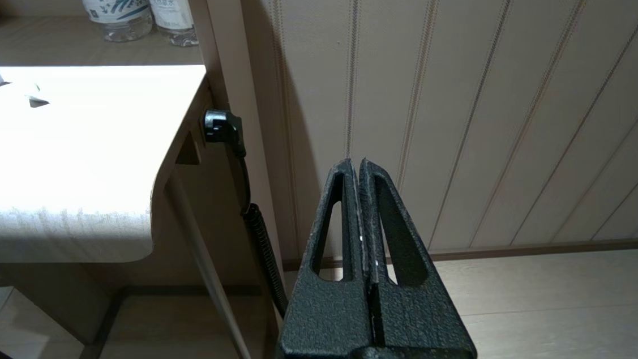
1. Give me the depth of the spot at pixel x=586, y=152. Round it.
31 inches
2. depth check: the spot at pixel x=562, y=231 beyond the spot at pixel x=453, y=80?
yes
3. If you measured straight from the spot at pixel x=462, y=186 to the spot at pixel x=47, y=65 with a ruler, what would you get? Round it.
30 inches
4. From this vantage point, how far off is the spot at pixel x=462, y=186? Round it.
33 inches
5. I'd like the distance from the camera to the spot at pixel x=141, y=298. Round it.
40 inches
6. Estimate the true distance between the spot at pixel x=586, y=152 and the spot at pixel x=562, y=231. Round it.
12 inches
